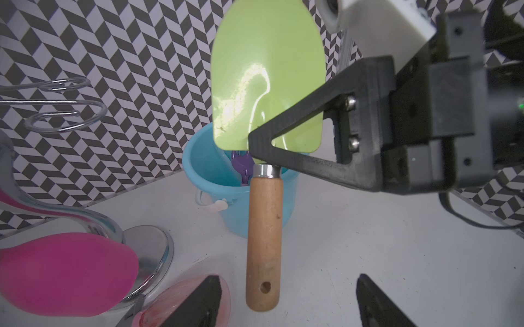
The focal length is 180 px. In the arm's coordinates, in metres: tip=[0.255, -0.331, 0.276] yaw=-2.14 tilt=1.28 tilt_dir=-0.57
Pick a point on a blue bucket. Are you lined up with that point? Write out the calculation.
Blue bucket: at (228, 201)
Spot straight below the gripper: (273, 290)
Error right in the picture ≈ -0.068 m
Error up in the picture ≈ 0.137 m
Picture right, in the arm's axes = (cos(yaw), sin(yaw)) = (cos(-2.14), sin(-2.14)) = (-0.539, -0.842)
Picture up, in the arm's axes = (-sin(yaw), cos(yaw)) = (0.842, -0.539)
Move = error right × picture right + error up × picture up = -0.068 × (-0.539, -0.842) + 0.137 × (0.842, -0.539) = (0.152, -0.017) m
Target = tip + move = (0.255, -0.331) + (0.152, -0.017) = (0.407, -0.348) m
Length of the move = √(0.152² + (-0.017)²) = 0.153 m
Lined up (within 0.02 m)? 0.153 ≥ 0.02, so no
